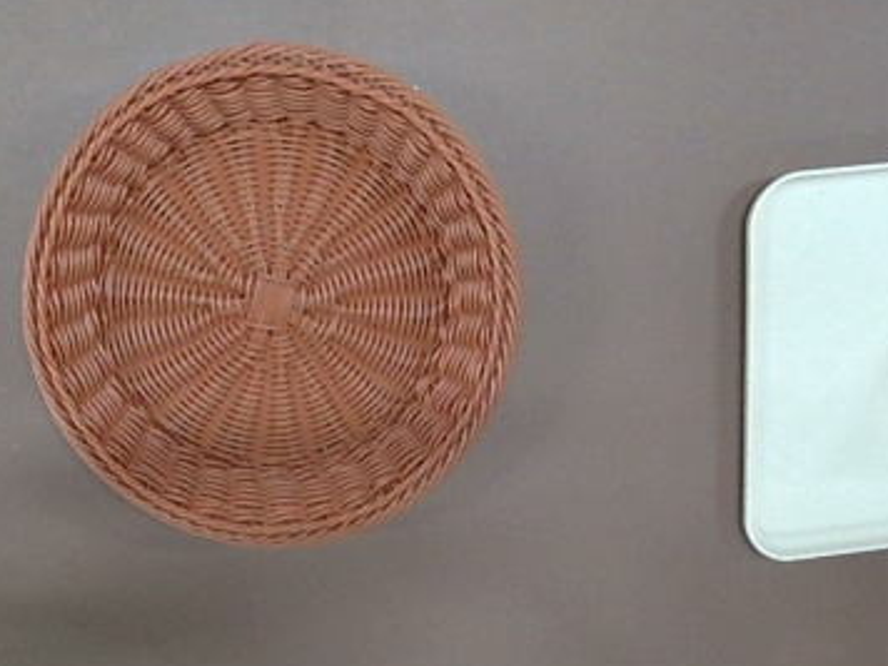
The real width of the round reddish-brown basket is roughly 288 mm.
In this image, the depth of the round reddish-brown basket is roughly 605 mm.
